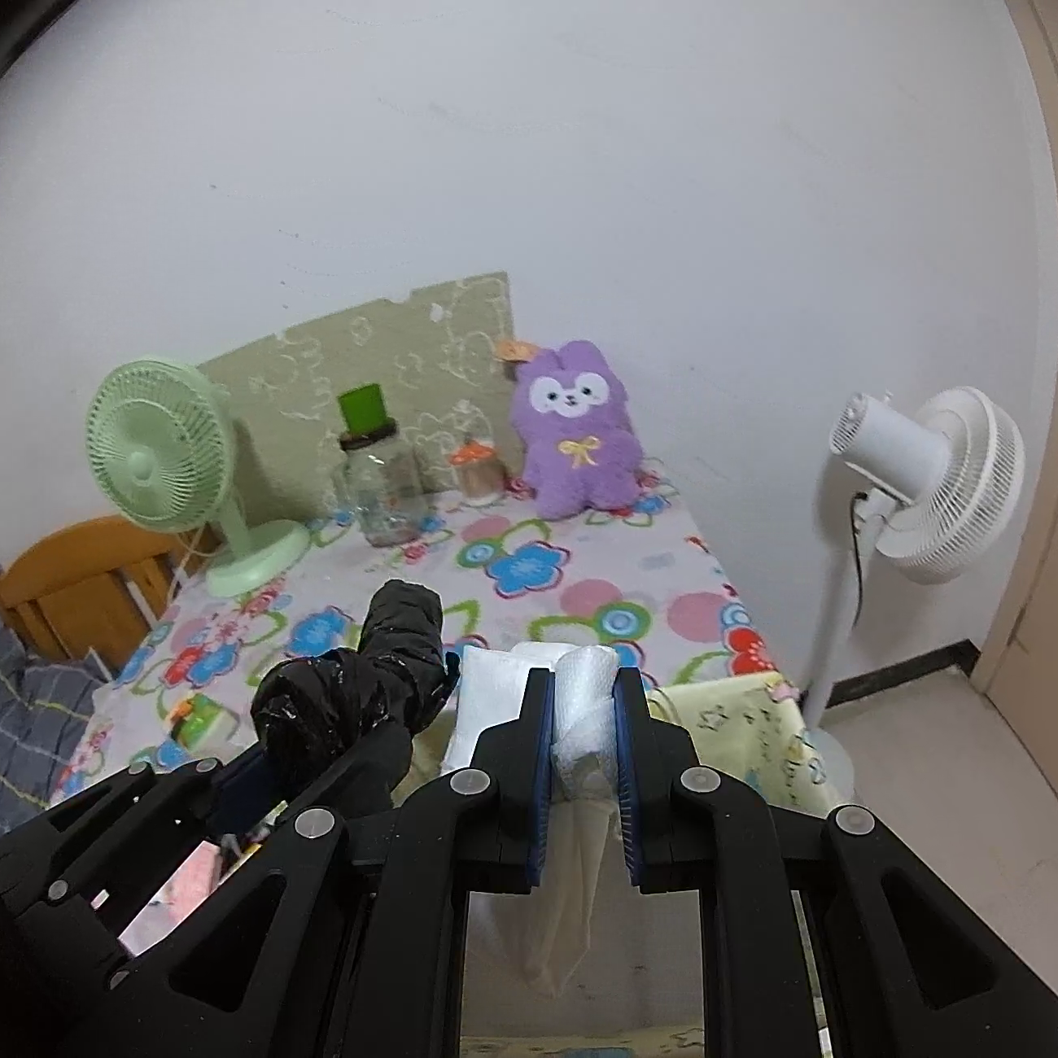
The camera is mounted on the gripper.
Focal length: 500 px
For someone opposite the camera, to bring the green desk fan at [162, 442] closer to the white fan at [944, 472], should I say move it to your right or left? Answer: Left.
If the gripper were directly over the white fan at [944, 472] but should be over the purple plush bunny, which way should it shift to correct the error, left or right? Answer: Left.
